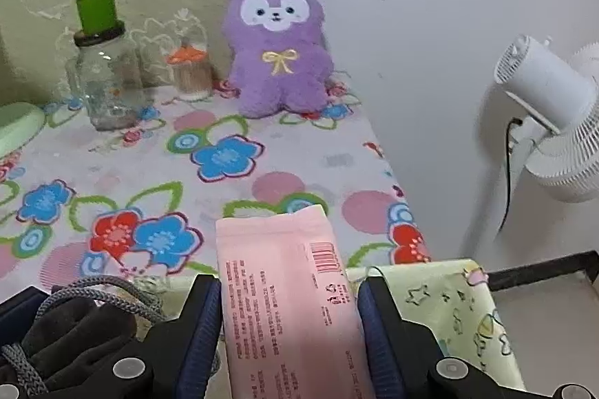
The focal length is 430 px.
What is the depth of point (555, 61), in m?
0.521
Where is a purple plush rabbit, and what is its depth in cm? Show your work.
Position in the image: (284, 65)
Edge pixels: (232, 47), (322, 36)
Span in the image = √((322 - 232)² + (47 - 36)²) = 91 px
Actual span ≈ 12.0 cm
Depth = focal length · actual span / span in the image = 430 · 12.0 / 91 = 56.7 cm
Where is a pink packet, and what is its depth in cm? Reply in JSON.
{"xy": [302, 391], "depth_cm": 9.4}
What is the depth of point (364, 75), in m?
0.691
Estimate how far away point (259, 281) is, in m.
0.120
